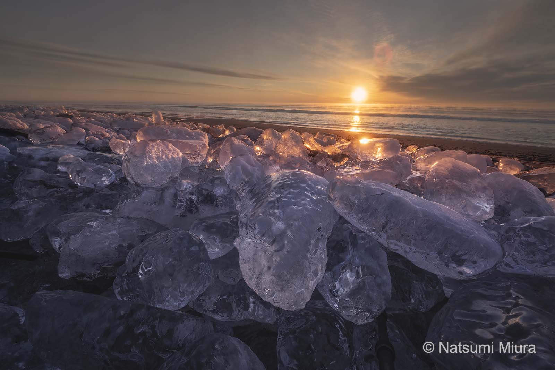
(1) I need the depth offset of the spot at (23, 290) relative to the translucent ice chunk at (416, 227), please.
(A) 286 millimetres (B) 62 millimetres (C) 29 millimetres (D) 133 millimetres
Solution: (D) 133 millimetres
(2) How far away does the spot at (152, 261) sit from the point where this was shot?
(A) 376 millimetres (B) 1423 millimetres (C) 731 millimetres
Solution: (C) 731 millimetres
(3) Is it the spot at (8, 242) or the spot at (342, 269) that's closer to the camera?
(A) the spot at (8, 242) (B) the spot at (342, 269)
Solution: (B) the spot at (342, 269)
(4) How far is the translucent ice chunk at (416, 227) away from the spot at (152, 261)?
(A) 650 millimetres (B) 2528 millimetres (C) 1282 millimetres (D) 330 millimetres
Solution: (A) 650 millimetres
